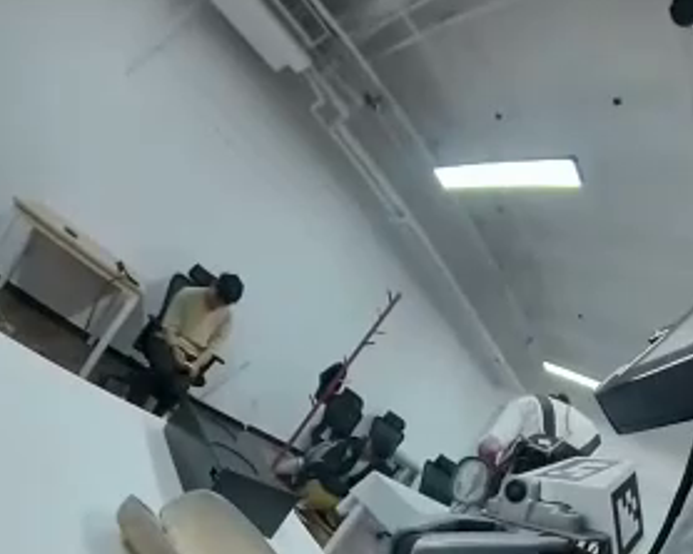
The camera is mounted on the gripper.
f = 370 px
Distance of the spot at (115, 527) from camera < 0.1 meters? Yes or no?
No

i need the depth for the spot at (504, 255)
Tell me briefly.
Roughly 4.69 meters from the viewpoint.

Is the spot at (270, 188) less than 6.7 meters away from where the picture was taken? Yes or no?
Yes

